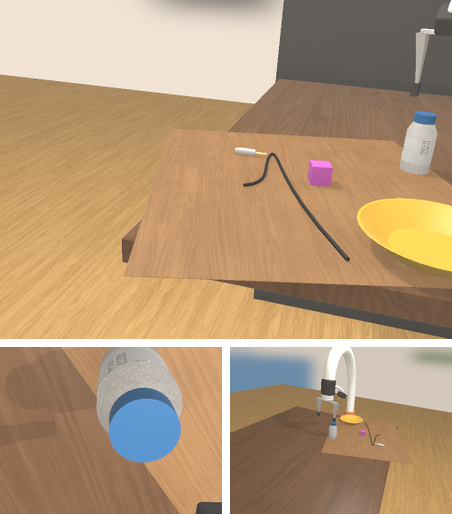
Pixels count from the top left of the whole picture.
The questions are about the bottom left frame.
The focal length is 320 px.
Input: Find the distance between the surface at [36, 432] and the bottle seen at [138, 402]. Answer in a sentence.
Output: It's about 0.124 metres.
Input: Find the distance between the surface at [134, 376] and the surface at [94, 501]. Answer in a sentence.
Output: It's about 0.146 metres.
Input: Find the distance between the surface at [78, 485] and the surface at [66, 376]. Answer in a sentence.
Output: It's about 0.090 metres.
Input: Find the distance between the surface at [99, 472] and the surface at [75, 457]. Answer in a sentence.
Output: It's about 0.023 metres.
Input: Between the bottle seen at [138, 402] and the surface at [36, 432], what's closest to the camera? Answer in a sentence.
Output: That would be the bottle seen at [138, 402].
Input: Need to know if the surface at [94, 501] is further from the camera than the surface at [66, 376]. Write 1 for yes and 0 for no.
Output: 1
